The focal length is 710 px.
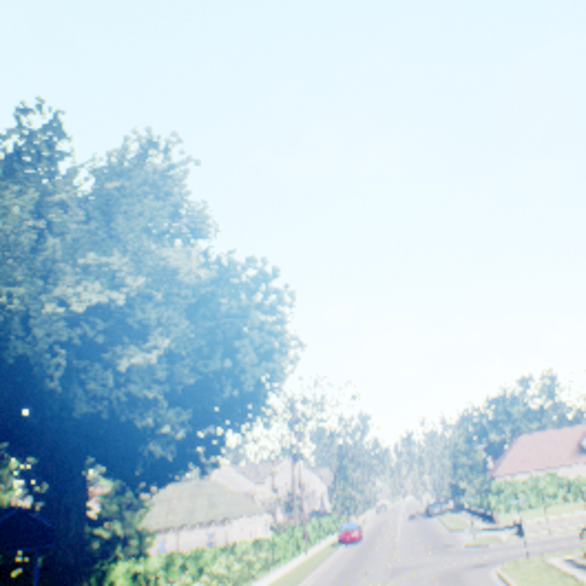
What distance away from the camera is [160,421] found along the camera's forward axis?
29.4 m

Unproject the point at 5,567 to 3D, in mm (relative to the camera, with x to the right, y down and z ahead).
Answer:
(-19783, 18864, 57421)

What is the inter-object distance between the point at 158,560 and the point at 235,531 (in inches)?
1077

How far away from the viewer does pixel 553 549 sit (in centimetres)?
3383

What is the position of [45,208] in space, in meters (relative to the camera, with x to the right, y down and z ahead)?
(-11.19, -4.20, 34.64)

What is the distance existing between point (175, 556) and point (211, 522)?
27227 mm

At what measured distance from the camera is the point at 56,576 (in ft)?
109

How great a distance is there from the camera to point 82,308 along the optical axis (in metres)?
25.6

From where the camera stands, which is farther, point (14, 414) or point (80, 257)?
point (14, 414)

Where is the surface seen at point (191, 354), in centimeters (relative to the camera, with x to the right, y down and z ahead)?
(-403, 236, 3162)

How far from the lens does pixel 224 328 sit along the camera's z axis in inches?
1236

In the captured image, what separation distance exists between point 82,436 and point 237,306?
9.37m

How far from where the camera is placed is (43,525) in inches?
1784

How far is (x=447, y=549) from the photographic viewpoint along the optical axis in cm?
4287

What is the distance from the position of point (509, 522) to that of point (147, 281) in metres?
40.9

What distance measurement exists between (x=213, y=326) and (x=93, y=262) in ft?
20.7

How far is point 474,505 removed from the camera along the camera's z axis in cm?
7911

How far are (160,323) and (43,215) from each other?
9.84m

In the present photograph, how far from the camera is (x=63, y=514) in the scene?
111 feet
